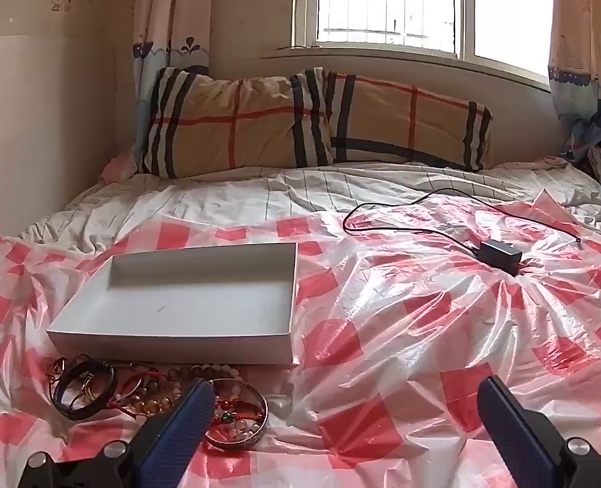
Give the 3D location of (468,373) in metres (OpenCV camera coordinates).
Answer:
(0.139, 0.105, 0.223)

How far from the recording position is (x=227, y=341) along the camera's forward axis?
26.1 centimetres

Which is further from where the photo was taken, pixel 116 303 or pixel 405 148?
pixel 405 148

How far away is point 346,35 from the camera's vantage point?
1.175 meters

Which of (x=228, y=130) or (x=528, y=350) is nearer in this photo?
(x=528, y=350)

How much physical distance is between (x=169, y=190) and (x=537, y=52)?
1.599m

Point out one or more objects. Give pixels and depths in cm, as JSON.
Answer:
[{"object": "box", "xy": [176, 308], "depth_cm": 36.1}]

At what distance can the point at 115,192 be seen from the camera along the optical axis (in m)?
0.901

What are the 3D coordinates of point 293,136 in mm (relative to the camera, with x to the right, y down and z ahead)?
(-27, -330, 950)

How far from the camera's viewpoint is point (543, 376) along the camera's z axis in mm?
194

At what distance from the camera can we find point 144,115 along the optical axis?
3.146ft

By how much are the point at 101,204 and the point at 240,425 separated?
2.868ft

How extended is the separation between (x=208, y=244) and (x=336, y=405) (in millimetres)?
379

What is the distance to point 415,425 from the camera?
0.182 metres

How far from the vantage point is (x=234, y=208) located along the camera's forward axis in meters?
0.730

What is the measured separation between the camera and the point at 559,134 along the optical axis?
0.991m

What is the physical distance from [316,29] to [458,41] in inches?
23.55

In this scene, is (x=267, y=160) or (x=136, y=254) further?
(x=267, y=160)
